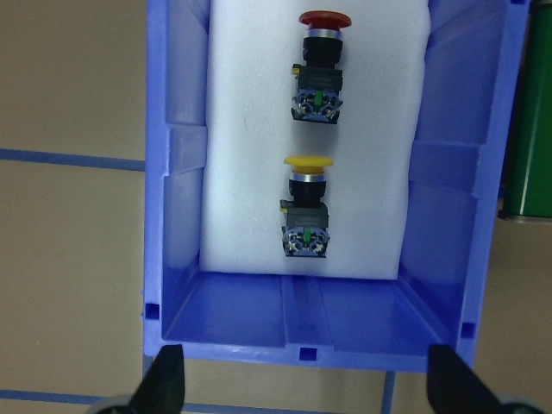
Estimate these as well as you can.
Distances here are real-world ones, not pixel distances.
The distance of the point at 201,357 from the point at 27,300 is about 23.7 cm.
As the crow flies, the point at 535,150 to the point at 335,347 is 20.6 cm.
The point at 6,390 appears at a camera distance of 39.7 cm.
As far as I can tell, the point at 504,285 is 38.4 cm from the camera.
The point at 335,347 lies at roughly 24.7 cm from the camera.
Going straight from the point at 447,215 to the point at 504,285 covers 17.6 cm.
In camera coordinates, the point at 201,357 has a depth of 24.4 cm.
The point at 447,215 lies at roughly 26.3 cm from the camera.
